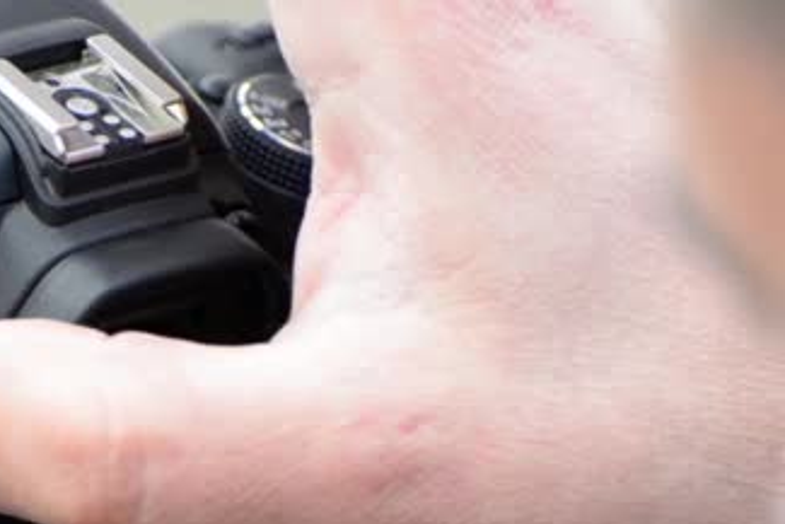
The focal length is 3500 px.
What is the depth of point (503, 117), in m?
0.382
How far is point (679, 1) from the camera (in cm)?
38.3
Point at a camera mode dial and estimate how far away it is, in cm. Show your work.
Pixel: (271, 134)
Edges: (252, 78), (293, 196)
Span in the image = √((293 − 252)² + (196 − 78)²) = 125 px
Real span ≈ 1.6 cm
Depth = focal length × real span ÷ span in the image = 3500 × 1.6 ÷ 125 = 44.8 cm
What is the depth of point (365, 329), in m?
0.383
